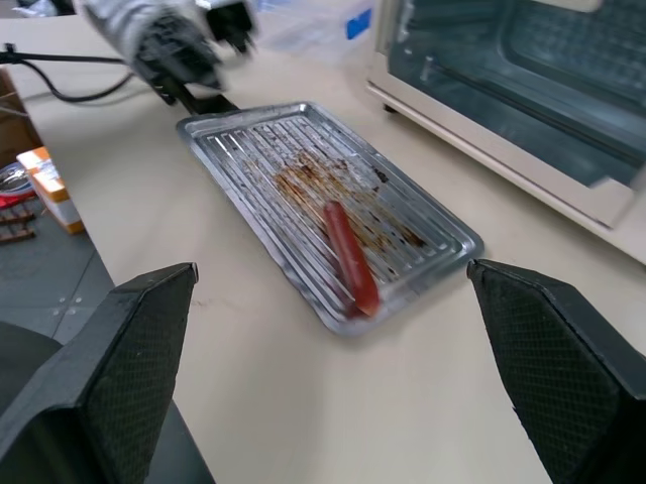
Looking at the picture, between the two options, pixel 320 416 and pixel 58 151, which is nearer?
pixel 320 416

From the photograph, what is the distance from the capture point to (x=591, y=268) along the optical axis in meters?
0.324

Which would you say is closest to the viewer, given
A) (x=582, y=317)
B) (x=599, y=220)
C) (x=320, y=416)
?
(x=582, y=317)

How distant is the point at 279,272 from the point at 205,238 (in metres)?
0.062

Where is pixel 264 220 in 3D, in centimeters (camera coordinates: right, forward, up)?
(-4.0, 30.0, 1.6)

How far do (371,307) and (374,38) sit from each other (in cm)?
29.9

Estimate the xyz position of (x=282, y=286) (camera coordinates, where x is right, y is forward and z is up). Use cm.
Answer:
(-2.5, 28.1, -3.2)

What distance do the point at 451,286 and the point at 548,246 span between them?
11.7 centimetres

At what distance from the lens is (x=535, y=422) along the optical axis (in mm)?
74

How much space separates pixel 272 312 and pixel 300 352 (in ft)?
0.116

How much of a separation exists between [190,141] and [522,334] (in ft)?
1.122

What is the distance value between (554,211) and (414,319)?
212 mm

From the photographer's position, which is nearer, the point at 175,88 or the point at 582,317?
the point at 582,317

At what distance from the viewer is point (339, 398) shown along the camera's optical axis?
0.224 meters

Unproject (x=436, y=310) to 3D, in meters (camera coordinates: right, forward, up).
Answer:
(0.081, 0.271, -0.047)

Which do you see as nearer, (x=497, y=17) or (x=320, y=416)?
(x=320, y=416)

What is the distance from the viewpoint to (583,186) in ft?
1.056

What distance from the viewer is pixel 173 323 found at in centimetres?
8.6

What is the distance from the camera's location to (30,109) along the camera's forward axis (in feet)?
1.391

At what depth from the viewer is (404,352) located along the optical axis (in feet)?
0.806

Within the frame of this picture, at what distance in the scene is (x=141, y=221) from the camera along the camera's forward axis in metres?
0.304

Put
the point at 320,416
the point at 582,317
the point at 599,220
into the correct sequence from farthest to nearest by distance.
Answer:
the point at 599,220, the point at 320,416, the point at 582,317

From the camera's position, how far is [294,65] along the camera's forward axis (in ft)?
1.830
